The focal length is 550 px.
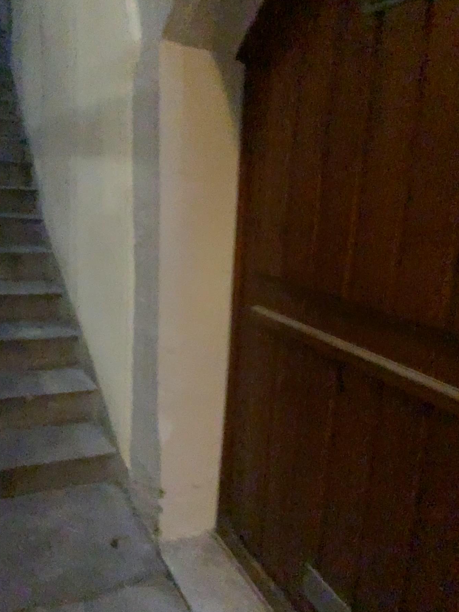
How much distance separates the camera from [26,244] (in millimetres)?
3484

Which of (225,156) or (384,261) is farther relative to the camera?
(225,156)

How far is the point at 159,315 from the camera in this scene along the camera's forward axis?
5.95ft

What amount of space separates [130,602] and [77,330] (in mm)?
1463

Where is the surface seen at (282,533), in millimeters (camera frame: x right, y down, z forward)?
(156, 676, 1624)

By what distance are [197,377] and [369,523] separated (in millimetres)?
803

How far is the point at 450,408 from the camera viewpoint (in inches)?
41.3

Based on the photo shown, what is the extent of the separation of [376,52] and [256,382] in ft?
3.25

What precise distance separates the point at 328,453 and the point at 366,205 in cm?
64

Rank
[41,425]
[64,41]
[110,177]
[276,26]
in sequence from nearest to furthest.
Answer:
[276,26] < [110,177] < [41,425] < [64,41]

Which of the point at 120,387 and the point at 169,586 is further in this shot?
the point at 120,387

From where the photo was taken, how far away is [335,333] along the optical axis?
138 cm

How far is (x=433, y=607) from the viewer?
1.12 metres

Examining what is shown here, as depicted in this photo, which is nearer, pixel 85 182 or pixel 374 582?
pixel 374 582

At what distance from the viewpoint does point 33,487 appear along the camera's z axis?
2.26 m

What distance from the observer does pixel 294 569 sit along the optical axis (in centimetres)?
157

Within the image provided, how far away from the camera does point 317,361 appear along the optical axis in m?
1.43

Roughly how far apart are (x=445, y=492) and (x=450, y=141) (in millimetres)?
681

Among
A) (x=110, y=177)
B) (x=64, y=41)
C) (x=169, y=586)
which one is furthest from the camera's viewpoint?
(x=64, y=41)

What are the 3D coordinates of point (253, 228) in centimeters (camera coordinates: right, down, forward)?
(8, -24, 173)

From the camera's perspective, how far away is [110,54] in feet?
6.79

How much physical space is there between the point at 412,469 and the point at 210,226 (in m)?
1.00

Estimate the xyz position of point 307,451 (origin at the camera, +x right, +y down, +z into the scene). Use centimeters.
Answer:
(21, 40, 149)
